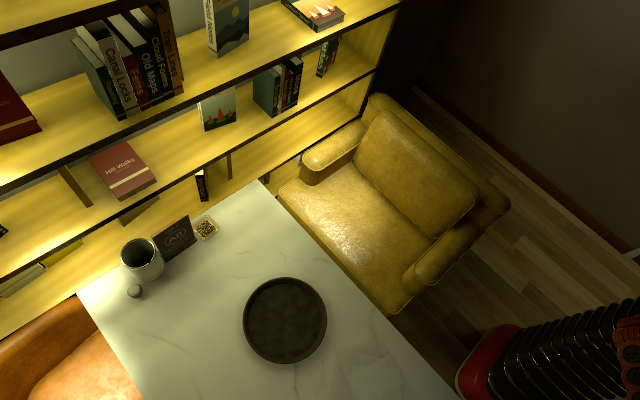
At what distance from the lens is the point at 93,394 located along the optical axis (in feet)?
4.553

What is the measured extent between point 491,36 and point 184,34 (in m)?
2.229

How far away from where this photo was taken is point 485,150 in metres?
3.019

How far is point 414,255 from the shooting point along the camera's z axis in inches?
74.08

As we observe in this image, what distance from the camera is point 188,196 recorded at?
1.678m

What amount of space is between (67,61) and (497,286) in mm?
2525

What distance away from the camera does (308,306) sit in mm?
1398

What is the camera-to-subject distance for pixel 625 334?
98.4 centimetres

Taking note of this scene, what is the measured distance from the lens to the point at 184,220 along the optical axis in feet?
4.213

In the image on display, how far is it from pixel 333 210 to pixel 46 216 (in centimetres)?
121.4

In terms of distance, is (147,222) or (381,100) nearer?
(147,222)

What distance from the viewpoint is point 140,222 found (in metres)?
1.580

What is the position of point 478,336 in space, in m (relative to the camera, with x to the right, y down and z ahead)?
(0.963, 0.830, 2.228)

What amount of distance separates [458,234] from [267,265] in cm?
94.6

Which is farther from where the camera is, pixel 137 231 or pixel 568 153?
pixel 568 153

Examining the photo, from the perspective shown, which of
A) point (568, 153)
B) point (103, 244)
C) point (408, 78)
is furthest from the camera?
point (408, 78)

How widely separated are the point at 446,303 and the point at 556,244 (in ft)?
3.437

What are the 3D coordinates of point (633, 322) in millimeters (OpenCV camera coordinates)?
(858, 335, 1003)

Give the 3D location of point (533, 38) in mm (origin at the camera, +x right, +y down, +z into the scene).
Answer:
(1393, -1054, 2393)

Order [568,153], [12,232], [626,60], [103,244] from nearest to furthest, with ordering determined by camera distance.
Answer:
1. [12,232]
2. [103,244]
3. [626,60]
4. [568,153]

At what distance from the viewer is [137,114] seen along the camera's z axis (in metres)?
1.028

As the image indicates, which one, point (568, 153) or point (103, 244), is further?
point (568, 153)

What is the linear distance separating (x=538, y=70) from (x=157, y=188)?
2506mm
